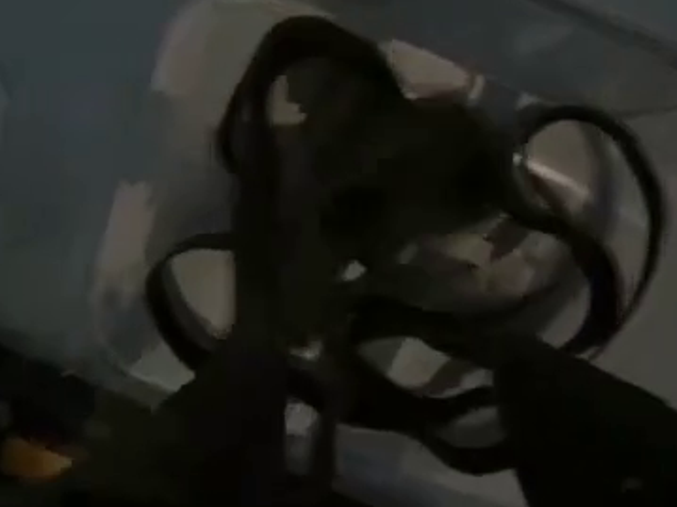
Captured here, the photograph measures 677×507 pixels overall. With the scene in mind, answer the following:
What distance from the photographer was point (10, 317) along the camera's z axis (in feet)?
0.734

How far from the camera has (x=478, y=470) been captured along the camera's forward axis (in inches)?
9.00

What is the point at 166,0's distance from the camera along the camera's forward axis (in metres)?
0.193

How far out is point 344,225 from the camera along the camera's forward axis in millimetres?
182

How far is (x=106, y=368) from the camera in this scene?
0.751 ft

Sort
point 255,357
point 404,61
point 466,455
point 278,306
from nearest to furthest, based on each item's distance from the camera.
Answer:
point 255,357
point 278,306
point 404,61
point 466,455

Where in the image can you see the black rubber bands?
(389,242)

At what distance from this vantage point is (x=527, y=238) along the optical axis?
208mm

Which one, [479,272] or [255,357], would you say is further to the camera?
[479,272]

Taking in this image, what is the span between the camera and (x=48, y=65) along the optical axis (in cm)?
19.8

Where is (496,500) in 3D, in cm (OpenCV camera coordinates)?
(6.4, 10.0, 24.7)

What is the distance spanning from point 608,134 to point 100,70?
0.170 meters

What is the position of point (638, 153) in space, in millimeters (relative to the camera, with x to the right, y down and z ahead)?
(101, -34, 206)

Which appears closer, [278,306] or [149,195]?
[278,306]

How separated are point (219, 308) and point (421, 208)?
0.084m

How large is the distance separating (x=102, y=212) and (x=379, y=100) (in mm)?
103

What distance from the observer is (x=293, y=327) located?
0.589 ft

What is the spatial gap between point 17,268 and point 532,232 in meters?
0.182
